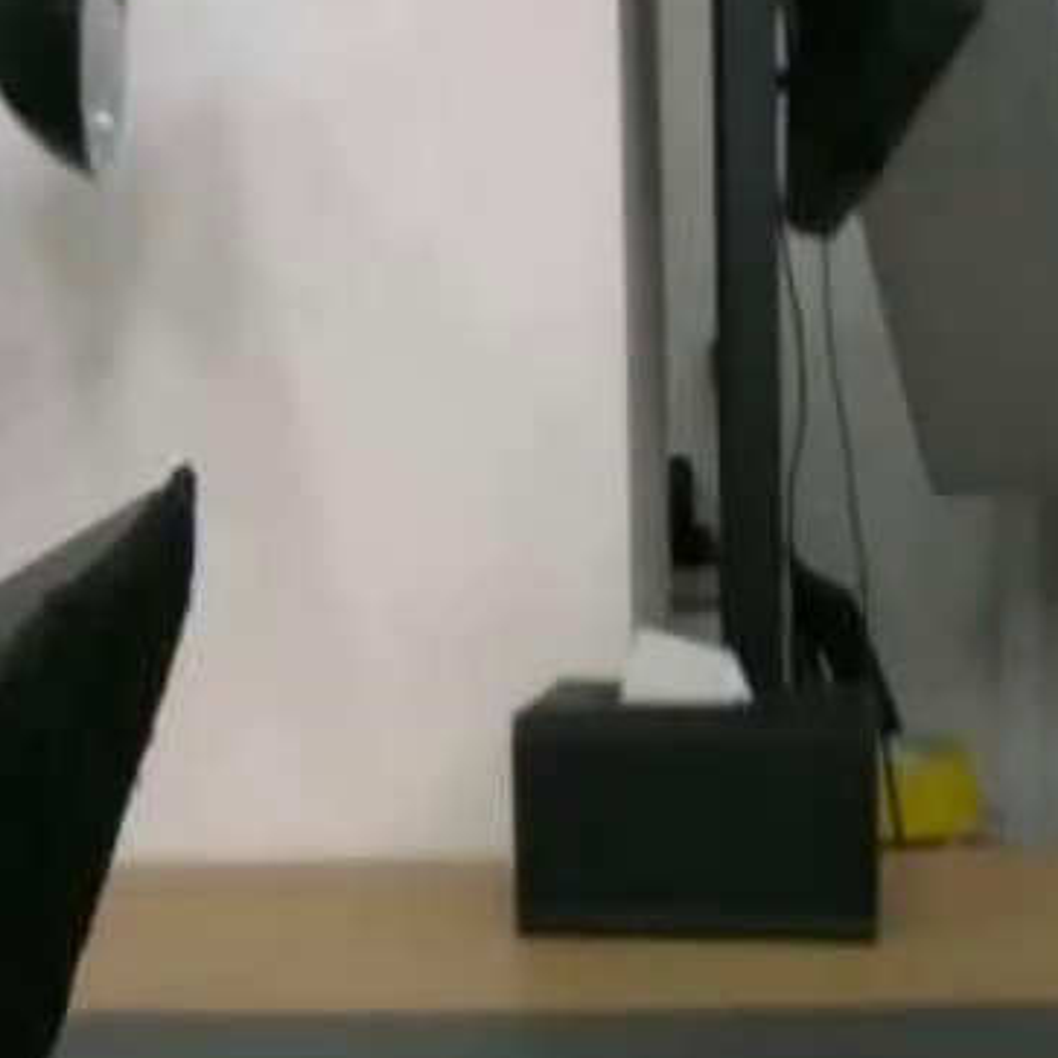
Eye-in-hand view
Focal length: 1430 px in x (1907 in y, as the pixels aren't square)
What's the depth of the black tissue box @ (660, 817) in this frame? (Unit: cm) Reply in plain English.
77.0 centimeters.
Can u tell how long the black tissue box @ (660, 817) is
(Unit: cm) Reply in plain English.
About 19.6 centimeters, I think.
